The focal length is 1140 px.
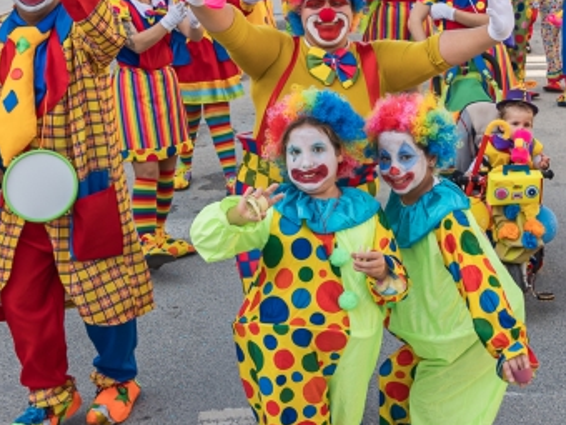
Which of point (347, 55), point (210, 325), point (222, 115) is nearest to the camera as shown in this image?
point (347, 55)

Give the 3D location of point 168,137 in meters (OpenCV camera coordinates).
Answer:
(-0.63, -0.42, 6.44)

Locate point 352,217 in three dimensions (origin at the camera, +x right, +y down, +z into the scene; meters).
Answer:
(0.21, 0.01, 3.41)

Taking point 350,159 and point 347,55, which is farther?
point 347,55

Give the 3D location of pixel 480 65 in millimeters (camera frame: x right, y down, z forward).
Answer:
(1216, -903, 6942)

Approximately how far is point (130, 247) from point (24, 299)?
467 mm

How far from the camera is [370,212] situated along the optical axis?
3459 mm

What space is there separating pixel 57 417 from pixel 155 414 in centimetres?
43

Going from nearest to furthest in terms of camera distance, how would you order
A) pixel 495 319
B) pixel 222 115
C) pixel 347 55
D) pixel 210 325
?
pixel 495 319 < pixel 347 55 < pixel 210 325 < pixel 222 115

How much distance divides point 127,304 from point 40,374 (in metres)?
0.43

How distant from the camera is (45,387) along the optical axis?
15.2ft

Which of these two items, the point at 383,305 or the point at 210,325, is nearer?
the point at 383,305

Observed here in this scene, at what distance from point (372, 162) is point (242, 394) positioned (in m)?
1.79

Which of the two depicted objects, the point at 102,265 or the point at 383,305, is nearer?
the point at 383,305

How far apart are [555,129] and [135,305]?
5.93 metres

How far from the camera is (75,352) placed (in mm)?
5649

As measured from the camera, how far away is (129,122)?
20.7 feet

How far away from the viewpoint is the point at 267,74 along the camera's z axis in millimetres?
4377

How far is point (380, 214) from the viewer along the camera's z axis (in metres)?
3.56

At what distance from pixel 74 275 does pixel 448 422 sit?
1624 mm

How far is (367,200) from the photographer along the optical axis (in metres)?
3.48

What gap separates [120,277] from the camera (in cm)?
463

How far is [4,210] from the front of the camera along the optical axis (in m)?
4.47
